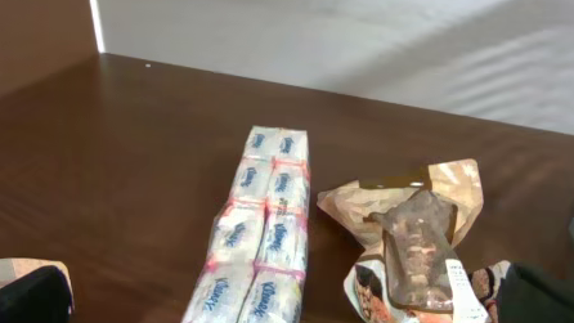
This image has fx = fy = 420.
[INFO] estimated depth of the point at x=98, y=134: 50.0 cm.
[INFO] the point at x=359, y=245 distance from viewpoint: 36.6 cm.
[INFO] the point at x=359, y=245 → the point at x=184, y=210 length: 16.3 cm.
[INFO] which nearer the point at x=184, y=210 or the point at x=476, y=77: The point at x=184, y=210.
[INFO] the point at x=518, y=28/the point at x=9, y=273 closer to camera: The point at x=9, y=273.
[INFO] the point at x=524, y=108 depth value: 56.3 cm.
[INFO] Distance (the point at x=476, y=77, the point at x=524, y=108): 7.9 cm.
